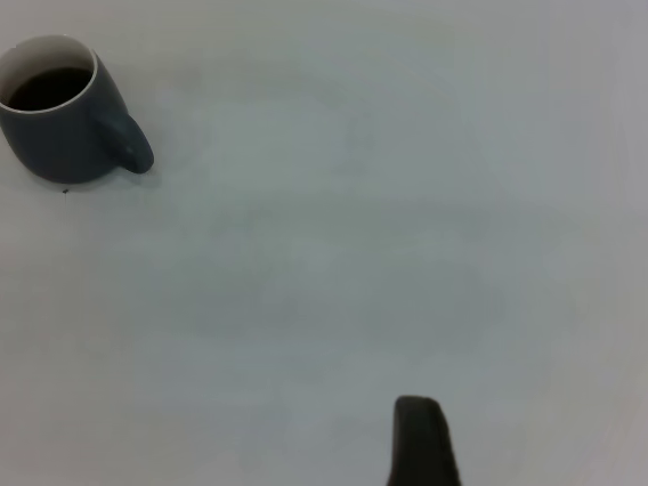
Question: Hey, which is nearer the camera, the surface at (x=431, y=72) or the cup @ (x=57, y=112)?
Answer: The cup @ (x=57, y=112), it seems.

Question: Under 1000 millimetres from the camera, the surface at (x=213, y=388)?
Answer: Yes.

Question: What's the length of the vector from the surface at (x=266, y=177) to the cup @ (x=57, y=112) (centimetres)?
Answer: That's roughly 16.7 centimetres.

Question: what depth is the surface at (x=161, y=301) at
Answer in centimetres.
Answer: Maybe 51.4 centimetres.

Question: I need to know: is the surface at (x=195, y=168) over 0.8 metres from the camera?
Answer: No.

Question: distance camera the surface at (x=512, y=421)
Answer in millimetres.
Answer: Roughly 476 millimetres.

